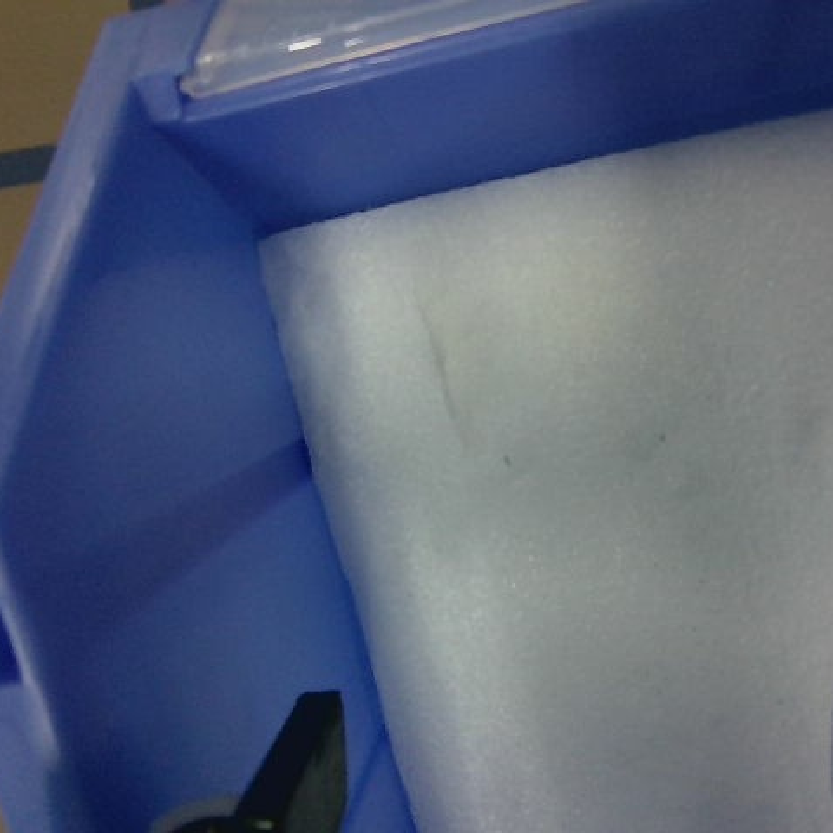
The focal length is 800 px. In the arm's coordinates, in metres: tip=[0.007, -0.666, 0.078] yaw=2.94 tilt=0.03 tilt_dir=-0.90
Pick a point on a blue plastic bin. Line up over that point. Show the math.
Blue plastic bin: at (155, 597)
Where the gripper would land: (573, 617)
Error right in the picture ≈ -0.073 m
Error up in the picture ≈ 0.030 m
Picture right, in the arm's axes = (cos(yaw), sin(yaw)) = (cos(2.94), sin(2.94)) = (-0.980, 0.200)
Picture up, in the arm's axes = (-sin(yaw), cos(yaw)) = (-0.200, -0.980)
Move = error right · picture right + error up · picture up = -0.073 · (-0.980, 0.200) + 0.030 · (-0.200, -0.980) = (0.066, -0.044) m
Target = tip + move = (0.007, -0.666) + (0.066, -0.044) = (0.073, -0.710) m
Length of the move = √(0.066² + (-0.044)²) = 0.079 m
Lined up to begin with (within 0.02 m)? 0.079 ≥ 0.02, so no
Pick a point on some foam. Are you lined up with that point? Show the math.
Foam: at (648, 424)
Where the gripper would land: (573, 617)
Error right in the picture ≈ 0.020 m
Error up in the picture ≈ 0.051 m
Picture right, in the arm's axes = (cos(yaw), sin(yaw)) = (cos(2.94), sin(2.94)) = (-0.980, 0.200)
Picture up, in the arm's axes = (-sin(yaw), cos(yaw)) = (-0.200, -0.980)
Move = error right · picture right + error up · picture up = 0.020 · (-0.980, 0.200) + 0.051 · (-0.200, -0.980) = (-0.030, -0.046) m
Target = tip + move = (0.007, -0.666) + (-0.030, -0.046) = (-0.023, -0.712) m
Length of the move = √((-0.030)² + (-0.046)²) = 0.055 m
Lined up (within 0.02 m)? 0.055 ≥ 0.02, so no
